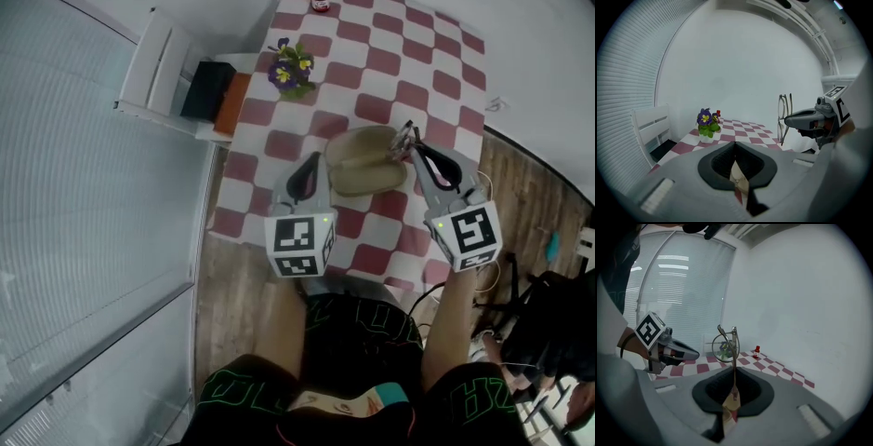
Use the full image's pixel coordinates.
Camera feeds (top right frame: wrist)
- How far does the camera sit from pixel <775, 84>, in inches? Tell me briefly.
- Pixel <775, 84> sits 26.0 in from the camera.
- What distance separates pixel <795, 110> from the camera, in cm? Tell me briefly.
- Pixel <795, 110> sits 75.0 cm from the camera.
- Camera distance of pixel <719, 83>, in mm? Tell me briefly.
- Pixel <719, 83> lies at roughly 618 mm from the camera.
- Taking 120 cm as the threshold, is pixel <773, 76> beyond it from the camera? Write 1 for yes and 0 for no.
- 0
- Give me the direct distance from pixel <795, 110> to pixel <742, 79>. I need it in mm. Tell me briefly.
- Pixel <795, 110> and pixel <742, 79> sit about 879 mm from each other.
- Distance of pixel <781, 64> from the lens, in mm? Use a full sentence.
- Relative to the camera, pixel <781, 64> sits at a depth of 622 mm.
